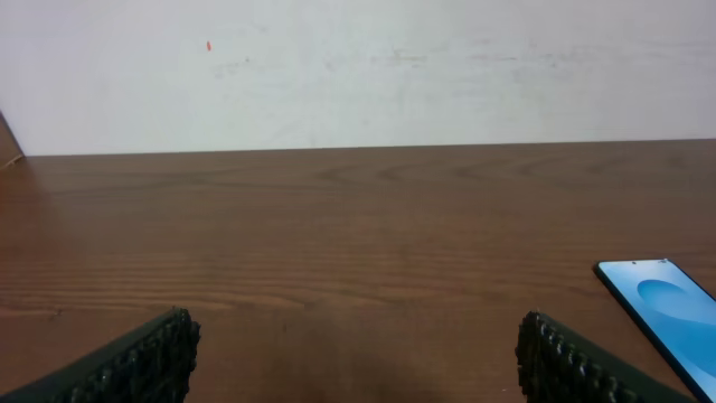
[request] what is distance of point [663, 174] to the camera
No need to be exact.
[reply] 0.52 m
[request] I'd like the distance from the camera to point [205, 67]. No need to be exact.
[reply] 0.55 m
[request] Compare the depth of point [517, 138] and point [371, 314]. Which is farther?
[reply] Point [517, 138]
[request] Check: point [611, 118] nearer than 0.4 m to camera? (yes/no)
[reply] No
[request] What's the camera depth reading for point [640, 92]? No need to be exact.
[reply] 0.59 m
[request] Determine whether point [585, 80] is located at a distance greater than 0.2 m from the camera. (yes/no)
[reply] Yes
